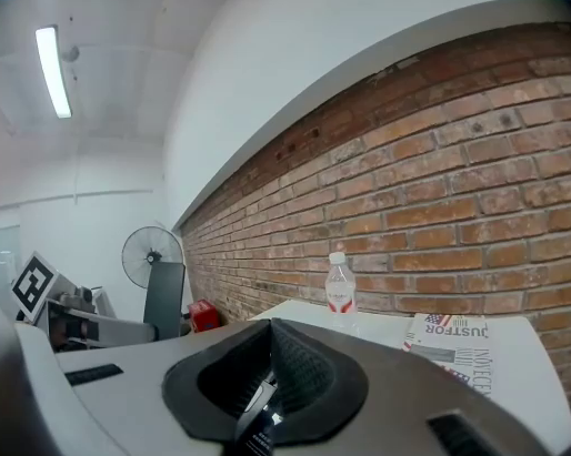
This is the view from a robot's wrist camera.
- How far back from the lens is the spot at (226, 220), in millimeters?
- 1113 mm
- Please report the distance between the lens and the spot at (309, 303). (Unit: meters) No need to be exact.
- 0.64 m
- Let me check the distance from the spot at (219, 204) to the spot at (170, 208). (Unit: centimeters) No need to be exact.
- 136 cm
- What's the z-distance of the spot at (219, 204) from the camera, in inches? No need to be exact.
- 46 in
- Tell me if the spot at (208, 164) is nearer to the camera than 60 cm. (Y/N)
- N
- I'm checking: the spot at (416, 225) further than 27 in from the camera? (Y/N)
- N
